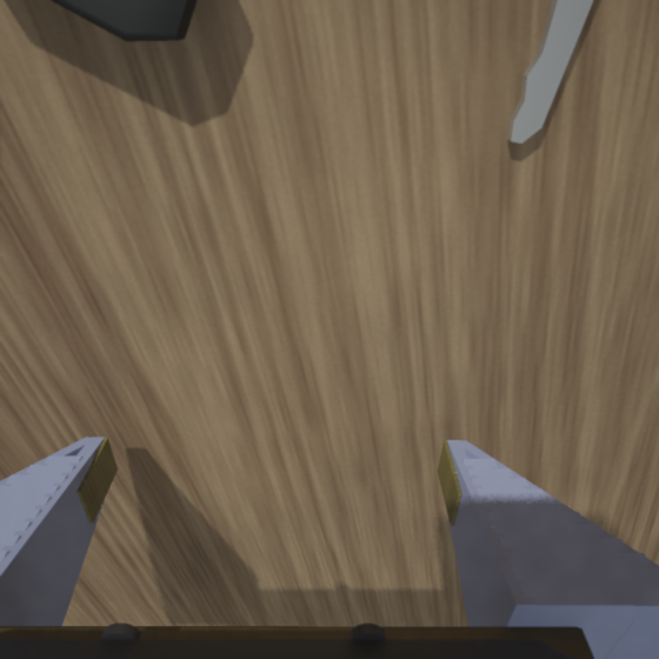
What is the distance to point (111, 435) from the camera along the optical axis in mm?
123

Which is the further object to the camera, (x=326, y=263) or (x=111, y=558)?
(x=111, y=558)

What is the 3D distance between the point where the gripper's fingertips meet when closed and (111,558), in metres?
0.078

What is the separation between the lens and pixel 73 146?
0.084 meters

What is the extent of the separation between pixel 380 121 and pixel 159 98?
1.47 inches

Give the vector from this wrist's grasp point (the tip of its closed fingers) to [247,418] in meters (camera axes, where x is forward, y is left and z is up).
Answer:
(0.004, 0.008, 0.008)

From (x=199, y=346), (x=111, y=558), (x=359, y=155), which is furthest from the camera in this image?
(x=111, y=558)

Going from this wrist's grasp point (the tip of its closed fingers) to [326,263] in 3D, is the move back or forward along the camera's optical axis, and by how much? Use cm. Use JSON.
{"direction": "back", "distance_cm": 1.9}

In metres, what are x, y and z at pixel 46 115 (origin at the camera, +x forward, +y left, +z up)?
(0.082, 0.048, 0.036)

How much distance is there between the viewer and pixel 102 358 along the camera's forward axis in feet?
0.359

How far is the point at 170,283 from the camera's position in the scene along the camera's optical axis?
3.90 inches

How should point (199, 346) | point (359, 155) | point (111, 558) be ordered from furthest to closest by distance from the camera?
point (111, 558)
point (199, 346)
point (359, 155)

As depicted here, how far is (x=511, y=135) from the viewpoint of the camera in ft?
0.269

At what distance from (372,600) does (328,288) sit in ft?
0.404

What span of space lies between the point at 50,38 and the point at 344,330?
0.237ft

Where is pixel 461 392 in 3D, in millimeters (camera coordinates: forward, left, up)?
(116, -32, -15)

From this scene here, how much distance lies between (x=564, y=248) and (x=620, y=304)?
0.066 feet

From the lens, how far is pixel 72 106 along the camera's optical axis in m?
0.081

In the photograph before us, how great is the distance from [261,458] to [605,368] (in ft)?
0.286

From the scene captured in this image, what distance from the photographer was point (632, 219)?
93mm

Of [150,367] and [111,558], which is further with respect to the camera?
[111,558]

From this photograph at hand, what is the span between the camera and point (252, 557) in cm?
15.2

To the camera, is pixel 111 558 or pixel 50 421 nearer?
pixel 50 421

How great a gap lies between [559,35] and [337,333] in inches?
2.58

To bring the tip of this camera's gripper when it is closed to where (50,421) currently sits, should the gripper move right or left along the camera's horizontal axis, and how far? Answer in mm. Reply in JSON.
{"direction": "left", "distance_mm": 57}

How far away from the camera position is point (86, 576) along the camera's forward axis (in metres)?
0.157

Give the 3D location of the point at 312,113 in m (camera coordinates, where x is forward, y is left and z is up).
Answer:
(0.082, 0.003, 0.037)
